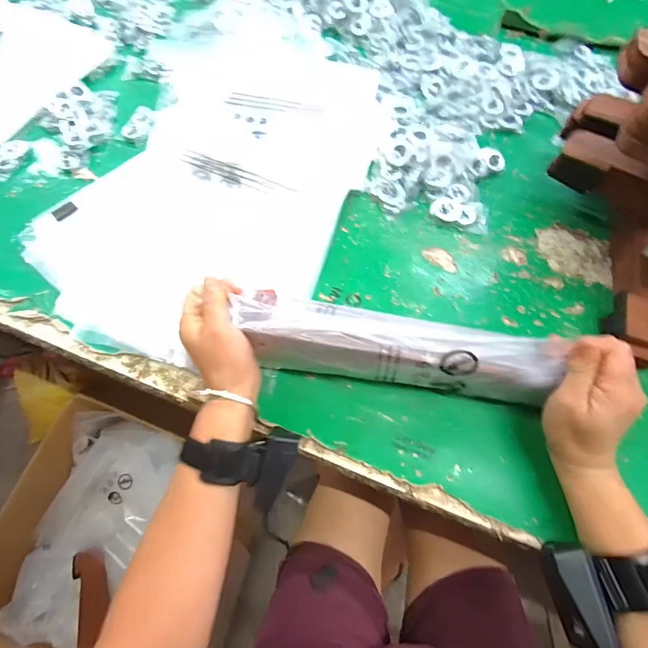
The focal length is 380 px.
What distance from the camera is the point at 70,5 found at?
70.9cm

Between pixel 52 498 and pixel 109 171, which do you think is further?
pixel 52 498

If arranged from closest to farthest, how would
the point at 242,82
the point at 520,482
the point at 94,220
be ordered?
the point at 520,482 → the point at 94,220 → the point at 242,82

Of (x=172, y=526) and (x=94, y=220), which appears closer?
(x=172, y=526)

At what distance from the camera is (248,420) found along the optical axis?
35.7cm

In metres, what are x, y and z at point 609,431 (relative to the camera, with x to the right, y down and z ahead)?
(0.228, 0.085, 0.316)

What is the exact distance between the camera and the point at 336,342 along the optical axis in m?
0.356

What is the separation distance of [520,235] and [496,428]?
0.841 feet

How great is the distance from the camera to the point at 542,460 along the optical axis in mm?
386

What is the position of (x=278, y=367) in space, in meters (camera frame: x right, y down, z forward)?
(-0.050, 0.046, 0.424)

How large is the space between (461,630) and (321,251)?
0.508 metres

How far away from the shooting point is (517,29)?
2.148 ft

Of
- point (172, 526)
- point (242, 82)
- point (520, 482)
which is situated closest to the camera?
point (172, 526)

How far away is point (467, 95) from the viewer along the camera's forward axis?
576mm

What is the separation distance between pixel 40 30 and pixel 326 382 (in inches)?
32.38

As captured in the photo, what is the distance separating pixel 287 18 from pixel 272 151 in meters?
0.328

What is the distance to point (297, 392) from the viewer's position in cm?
42.1

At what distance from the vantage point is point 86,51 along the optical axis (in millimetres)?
640

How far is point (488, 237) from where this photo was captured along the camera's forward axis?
0.498 meters

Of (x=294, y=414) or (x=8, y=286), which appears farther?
(x=8, y=286)

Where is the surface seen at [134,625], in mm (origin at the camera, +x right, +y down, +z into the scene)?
(-137, 217, 287)

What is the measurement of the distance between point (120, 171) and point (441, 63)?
1.744 ft

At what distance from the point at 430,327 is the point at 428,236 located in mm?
177
